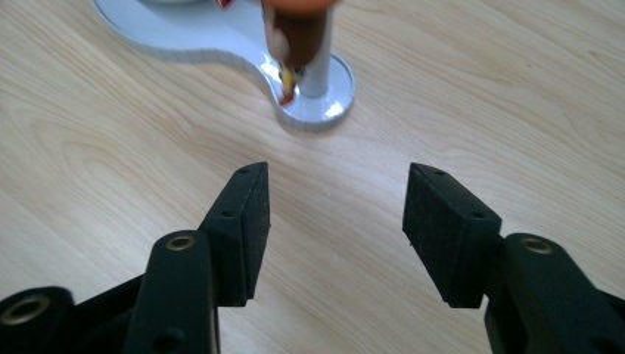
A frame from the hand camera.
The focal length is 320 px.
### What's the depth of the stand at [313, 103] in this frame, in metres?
Approximately 0.218 metres.

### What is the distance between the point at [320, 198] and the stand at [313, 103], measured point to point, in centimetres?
I get 6.4 centimetres.

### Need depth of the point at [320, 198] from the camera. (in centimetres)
Estimated at 21.6 centimetres.

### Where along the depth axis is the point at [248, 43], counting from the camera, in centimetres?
Somewhere near 22.9 centimetres.

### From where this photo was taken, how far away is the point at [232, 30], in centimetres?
I'd say 23.2 centimetres.

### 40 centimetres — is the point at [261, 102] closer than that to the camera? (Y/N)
Y

